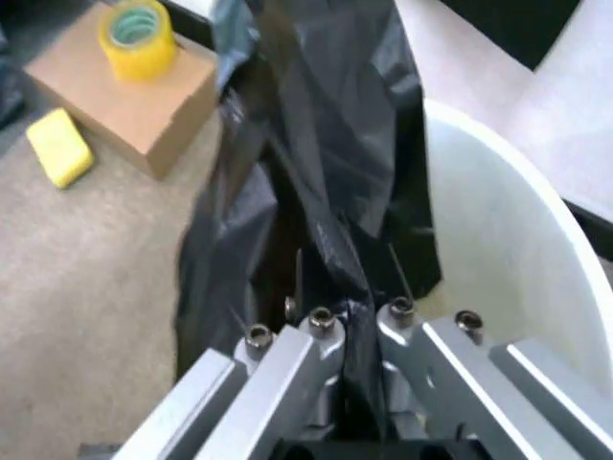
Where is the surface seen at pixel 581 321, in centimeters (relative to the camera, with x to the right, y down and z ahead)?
(20.3, 4.8, 22.3)

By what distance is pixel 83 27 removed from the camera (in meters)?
0.60

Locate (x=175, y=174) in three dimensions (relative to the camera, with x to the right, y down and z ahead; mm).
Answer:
(-226, -77, 545)

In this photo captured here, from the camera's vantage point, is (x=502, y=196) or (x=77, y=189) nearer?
(x=502, y=196)

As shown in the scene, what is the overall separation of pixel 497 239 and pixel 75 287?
55.4cm

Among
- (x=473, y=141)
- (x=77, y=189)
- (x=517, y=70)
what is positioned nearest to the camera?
(x=473, y=141)

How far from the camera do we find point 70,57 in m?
0.57

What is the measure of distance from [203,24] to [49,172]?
1.161 feet

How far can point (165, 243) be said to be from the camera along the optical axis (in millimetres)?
494

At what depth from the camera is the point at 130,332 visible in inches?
17.30

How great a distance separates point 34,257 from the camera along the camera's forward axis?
1.559ft

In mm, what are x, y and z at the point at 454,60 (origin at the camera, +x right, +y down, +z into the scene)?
(218, -186, 443)

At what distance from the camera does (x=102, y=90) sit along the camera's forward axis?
1.775 ft

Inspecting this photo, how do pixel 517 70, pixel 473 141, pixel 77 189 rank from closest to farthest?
pixel 473 141 < pixel 517 70 < pixel 77 189

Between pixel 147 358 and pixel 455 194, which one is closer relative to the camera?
pixel 455 194

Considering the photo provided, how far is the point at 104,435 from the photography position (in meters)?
0.39

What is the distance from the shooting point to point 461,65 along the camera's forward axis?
17.47 inches

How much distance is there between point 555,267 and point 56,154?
0.68m

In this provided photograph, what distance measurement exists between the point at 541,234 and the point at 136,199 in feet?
1.81

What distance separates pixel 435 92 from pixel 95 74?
59.2 centimetres

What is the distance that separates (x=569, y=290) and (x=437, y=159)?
124 millimetres

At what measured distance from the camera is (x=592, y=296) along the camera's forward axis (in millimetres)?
215

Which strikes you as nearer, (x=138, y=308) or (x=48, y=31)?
(x=138, y=308)
